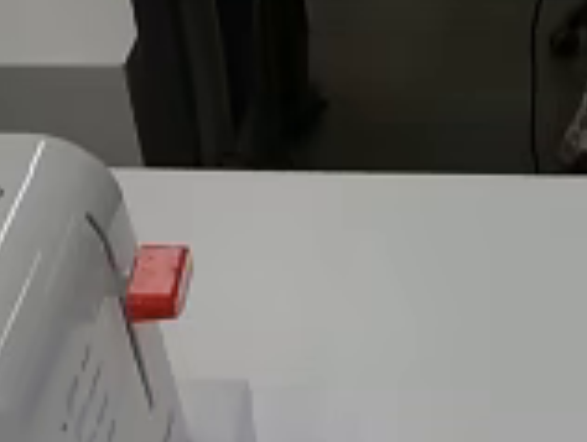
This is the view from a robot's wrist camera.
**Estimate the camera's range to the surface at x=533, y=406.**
roughly 2.0 ft

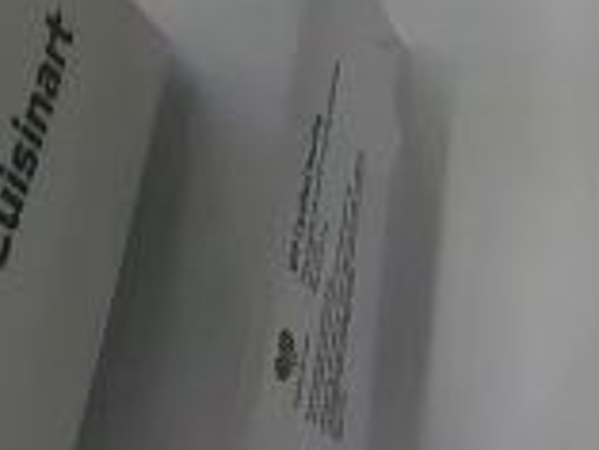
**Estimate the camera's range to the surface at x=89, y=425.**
roughly 0.6 ft

